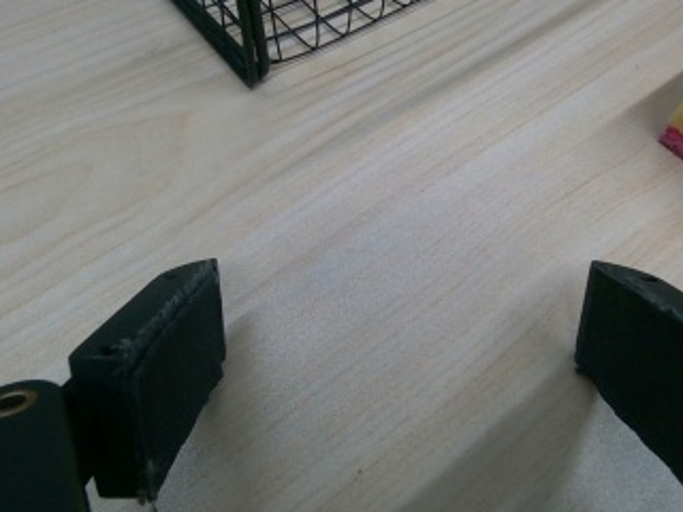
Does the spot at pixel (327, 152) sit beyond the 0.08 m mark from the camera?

Yes.

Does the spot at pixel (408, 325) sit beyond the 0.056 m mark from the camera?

Yes.

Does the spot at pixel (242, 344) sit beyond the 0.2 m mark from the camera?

No.

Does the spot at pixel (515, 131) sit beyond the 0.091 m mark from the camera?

Yes.

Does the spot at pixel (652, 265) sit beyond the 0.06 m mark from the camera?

Yes.

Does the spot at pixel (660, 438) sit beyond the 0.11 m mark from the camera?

No.

